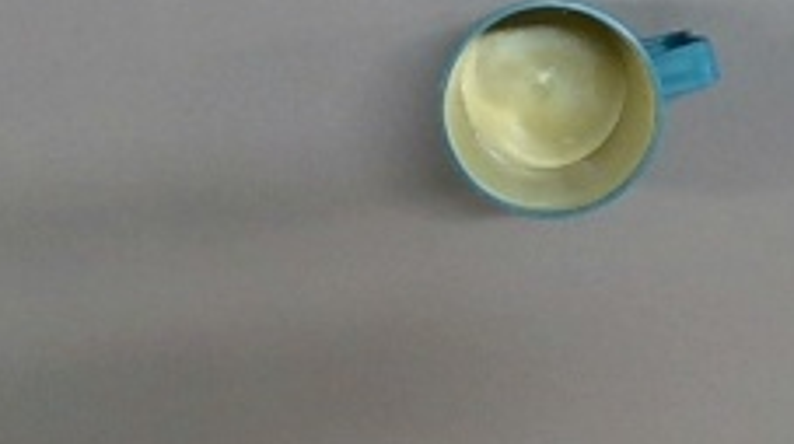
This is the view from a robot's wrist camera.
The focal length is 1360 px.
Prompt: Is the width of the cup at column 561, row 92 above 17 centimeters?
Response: No.

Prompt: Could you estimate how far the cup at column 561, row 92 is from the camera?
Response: 60 centimeters.

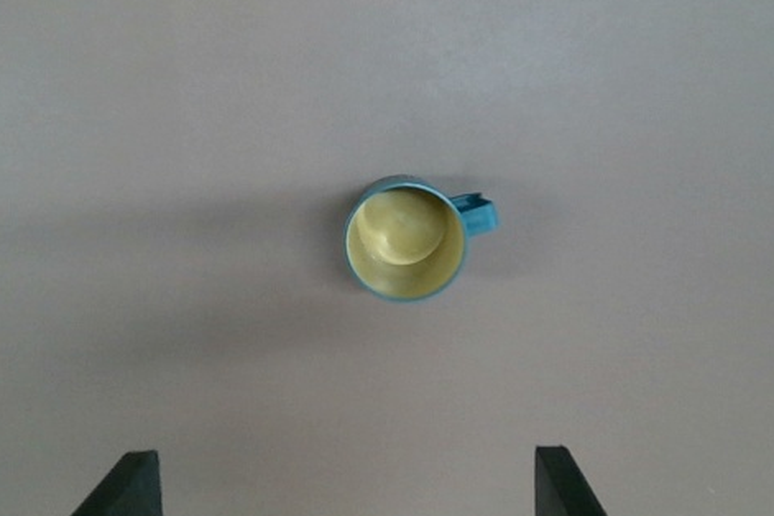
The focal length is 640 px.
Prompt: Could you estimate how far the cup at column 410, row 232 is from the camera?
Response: 52 centimeters.

